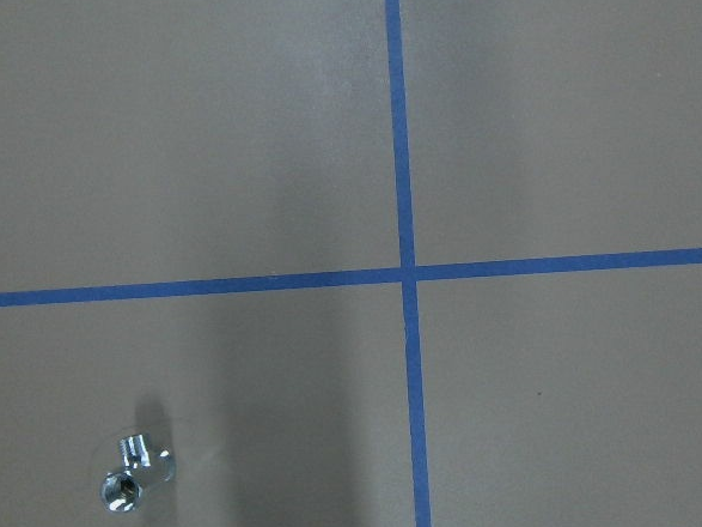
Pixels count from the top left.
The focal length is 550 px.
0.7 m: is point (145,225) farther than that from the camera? No.
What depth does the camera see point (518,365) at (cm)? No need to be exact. Its depth is about 37 cm.
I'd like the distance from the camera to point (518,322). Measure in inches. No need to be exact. I'd say 15 in.
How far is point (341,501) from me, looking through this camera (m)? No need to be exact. Point (341,501) sits about 0.37 m away.
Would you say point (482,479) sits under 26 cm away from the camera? No.
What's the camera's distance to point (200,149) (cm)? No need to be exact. Depth: 40 cm.
